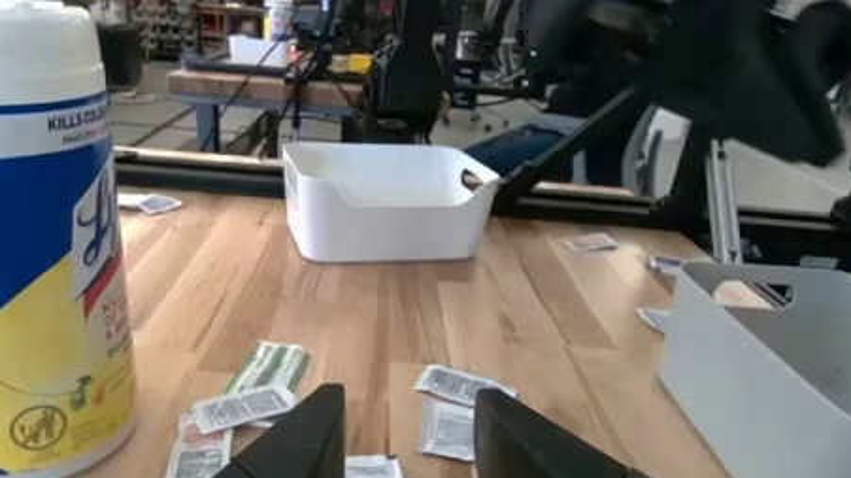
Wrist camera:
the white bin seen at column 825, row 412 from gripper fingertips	25.4 cm.
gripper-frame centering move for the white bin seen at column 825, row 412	Right 19.4 cm / down 7.8 cm.
